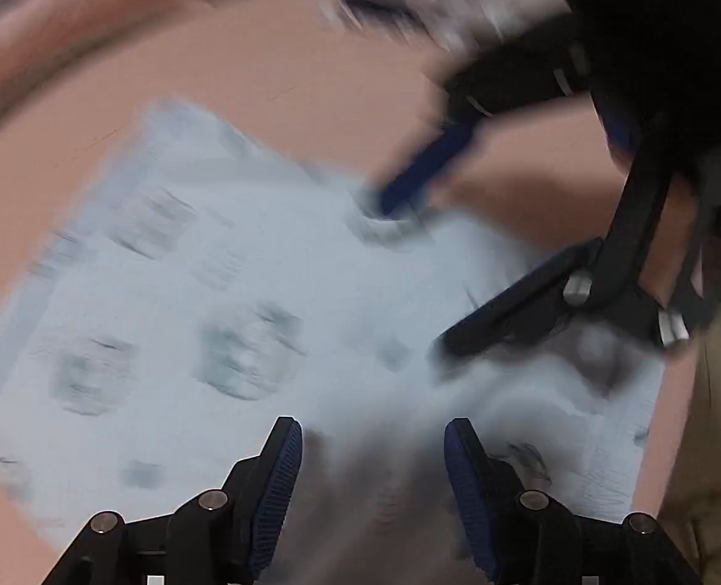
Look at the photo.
How far away does the pale blue garment at column 190, row 288 sit from the point where this was shot? Measure in inches. No need to be exact.
7 inches
How far away does the pink bed sheet at column 264, row 64 sit from the point where this was shot? Measure in inches. No need to be exact.
13 inches
How far away does the grey patterned cloth at column 407, row 2 sit from the point where this was shot? Measure in inches. No need to be exact.
14 inches
How far away does the surface at column 95, row 414 sit from the point where this was shot? Measure in inches. No need to be exact.
6 inches
How far away does the surface at column 100, row 498 sit from the point where this was shot? Measure in inches. No need to be exact.
5 inches
How far away does the surface at column 184, row 198 sit from the point where this was shot? Measure in inches. No need to be exact.
9 inches
What's the range from the camera to the surface at column 218, row 213? Measure in inches. No need to be exact.
8 inches
